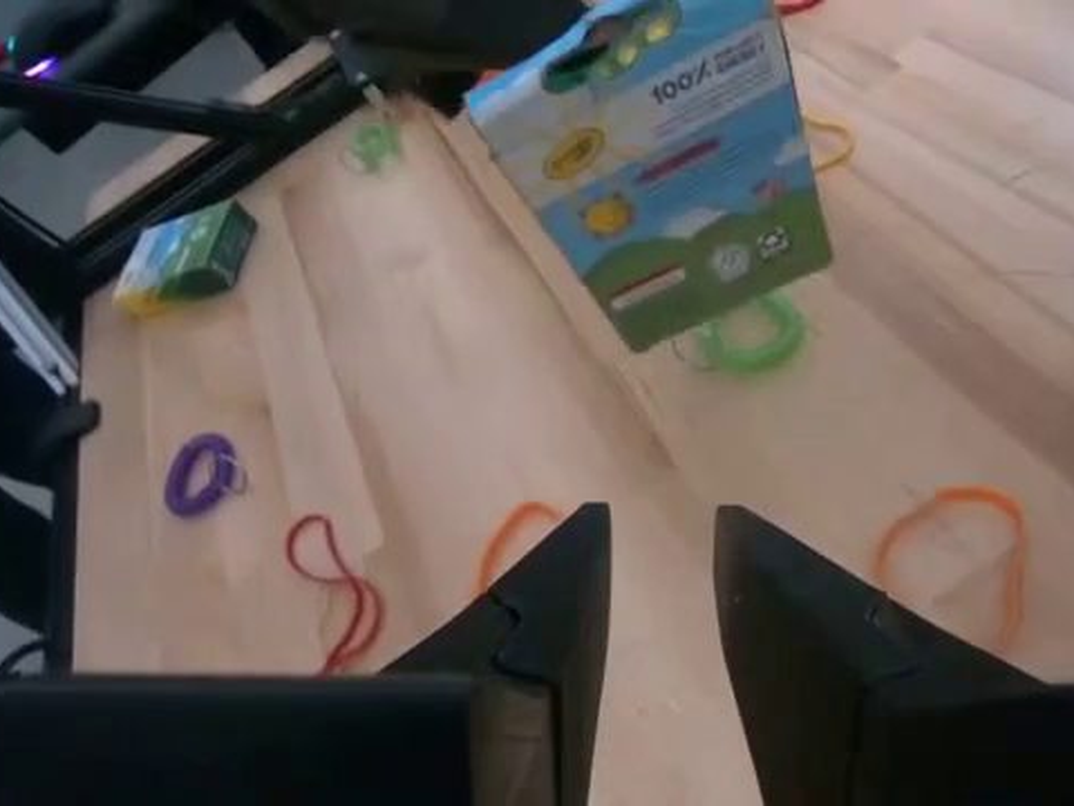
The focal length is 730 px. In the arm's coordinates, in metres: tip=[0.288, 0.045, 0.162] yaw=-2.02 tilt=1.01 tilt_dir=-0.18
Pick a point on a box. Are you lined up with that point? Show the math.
Box: at (641, 126)
Going straight down, the gripper lands at: (839, 731)
Error right in the image ~ -0.007 m
Error up in the image ~ 0.113 m
Image right, in the arm's axes = (cos(yaw), sin(yaw)) = (cos(-2.02), sin(-2.02)) = (-0.434, -0.901)
Image up, in the arm's axes = (-sin(yaw), cos(yaw)) = (0.901, -0.434)
Move = error right * image right + error up * image up = -0.007 * (-0.434, -0.901) + 0.113 * (0.901, -0.434) = (0.105, -0.043) m
New position = tip + move = (0.288, 0.045) + (0.105, -0.043) = (0.393, 0.002) m
Length of the move = sqrt(0.105**2 + (-0.043)**2) = 0.113 m
Lined up (within 0.02 m)? 0.113 >= 0.02, so no
